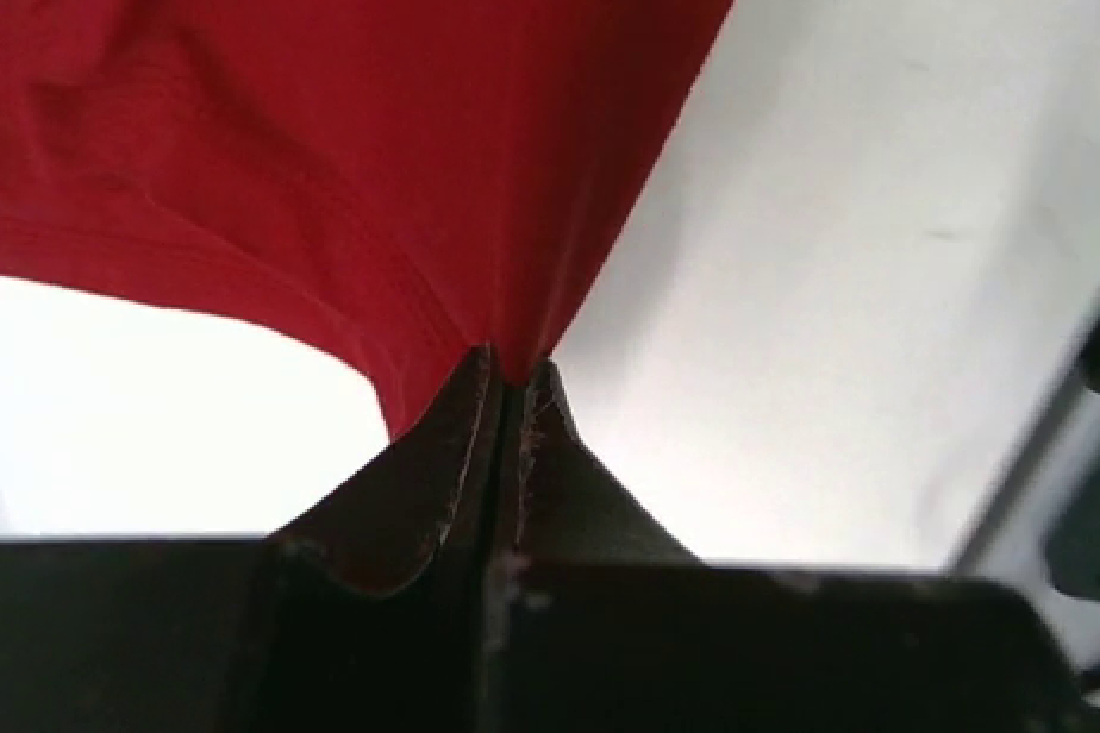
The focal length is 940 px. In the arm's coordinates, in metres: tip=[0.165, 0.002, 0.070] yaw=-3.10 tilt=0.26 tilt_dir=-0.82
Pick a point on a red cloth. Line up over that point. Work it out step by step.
Red cloth: pixel (336, 3)
Spot straight below the gripper: (558, 226)
Error right in the picture ~ -0.047 m
Error up in the picture ~ 0.033 m
Picture right, in the arm's axes = (cos(yaw), sin(yaw)) = (cos(-3.10), sin(-3.10)) = (-0.999, -0.042)
Picture up, in the arm's axes = (-sin(yaw), cos(yaw)) = (0.042, -0.999)
Move = error right * picture right + error up * picture up = -0.047 * (-0.999, -0.042) + 0.033 * (0.042, -0.999) = (0.048, -0.031) m
Goal = tip + move = (0.165, 0.002) + (0.048, -0.031) = (0.213, -0.029) m
Distance to move = sqrt(0.048**2 + (-0.031)**2) = 0.057 m
Lined up to begin with (within 0.02 m)? 0.057 >= 0.02, so no
